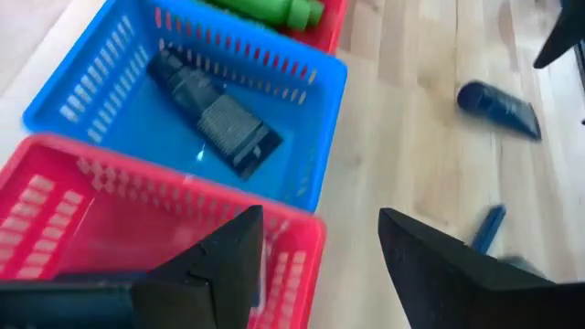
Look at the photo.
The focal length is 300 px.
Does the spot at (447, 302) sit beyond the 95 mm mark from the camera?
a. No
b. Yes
a. No
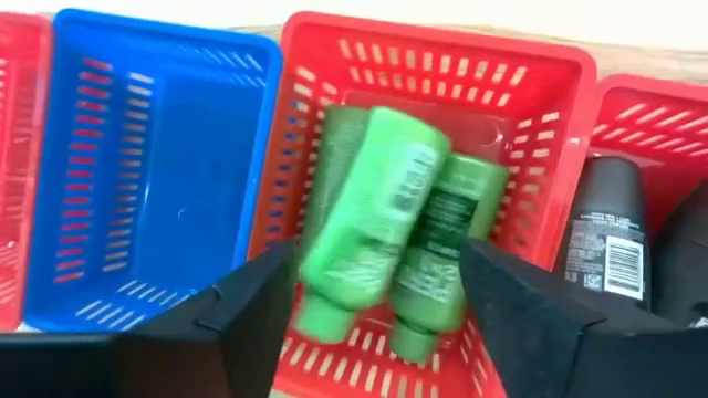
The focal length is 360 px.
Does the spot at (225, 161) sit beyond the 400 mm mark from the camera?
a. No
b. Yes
a. No
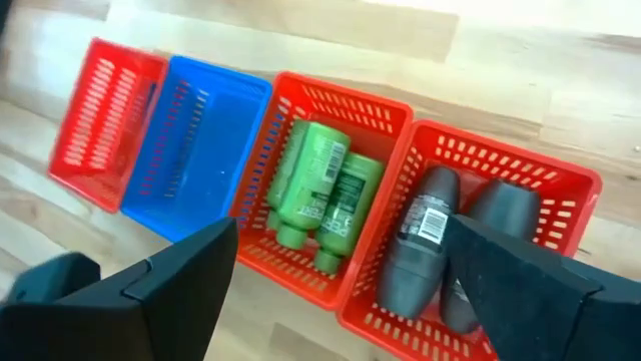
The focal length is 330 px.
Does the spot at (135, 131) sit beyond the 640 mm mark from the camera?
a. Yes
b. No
b. No
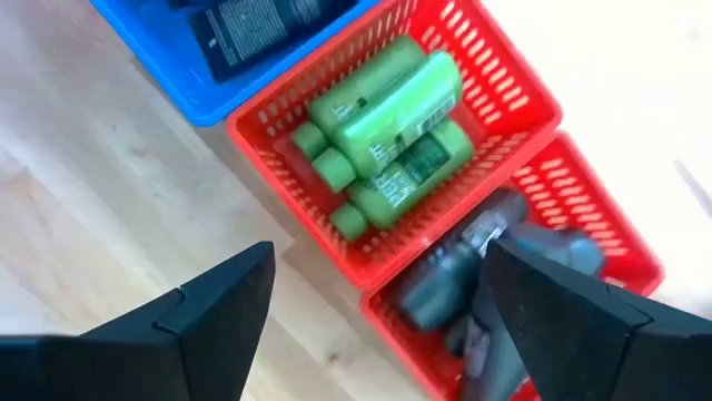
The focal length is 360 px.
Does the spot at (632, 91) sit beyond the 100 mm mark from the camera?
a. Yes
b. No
a. Yes
